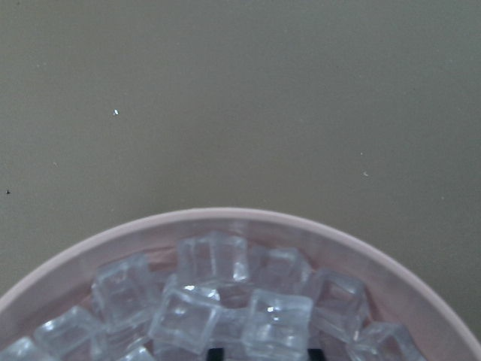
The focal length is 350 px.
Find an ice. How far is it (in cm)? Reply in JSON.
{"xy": [274, 332], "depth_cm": 15.3}
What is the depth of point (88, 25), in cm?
22.5
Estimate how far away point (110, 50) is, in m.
0.22
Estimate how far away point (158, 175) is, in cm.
21.4
